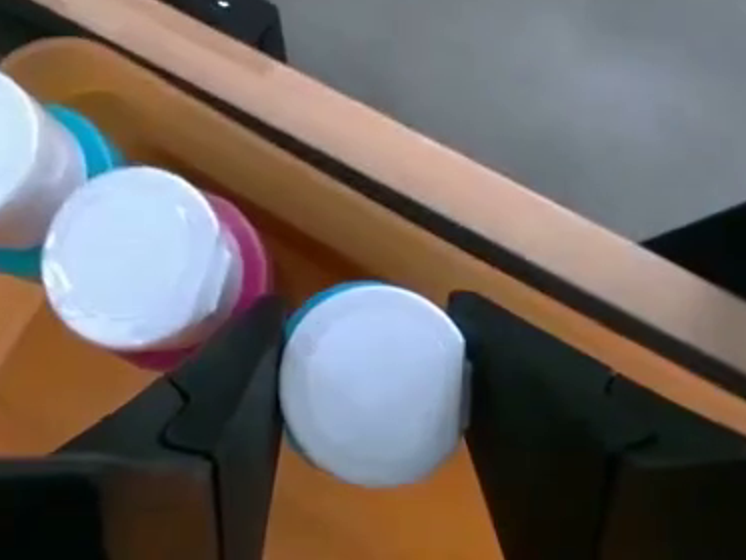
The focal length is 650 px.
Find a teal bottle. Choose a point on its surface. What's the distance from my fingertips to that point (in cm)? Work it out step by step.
Where the fingertips would meet: at (378, 315), depth ≈ 10.9 cm
Teal bottle: at (373, 383), depth ≈ 8.9 cm
Forward = object depth − fingertip depth = 8.9 − 10.9 = -2.0 cm
Right of the fingertips ≈ -0.3 cm
Down from the fingertips ≈ 0.6 cm
Straight-line distance = √(forward² + right² + down²) = √((-2.0)² + (-0.3)² + 0.6²) = 2.1 cm
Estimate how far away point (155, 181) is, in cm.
9.7
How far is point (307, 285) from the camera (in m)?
0.190
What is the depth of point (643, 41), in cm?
103.2
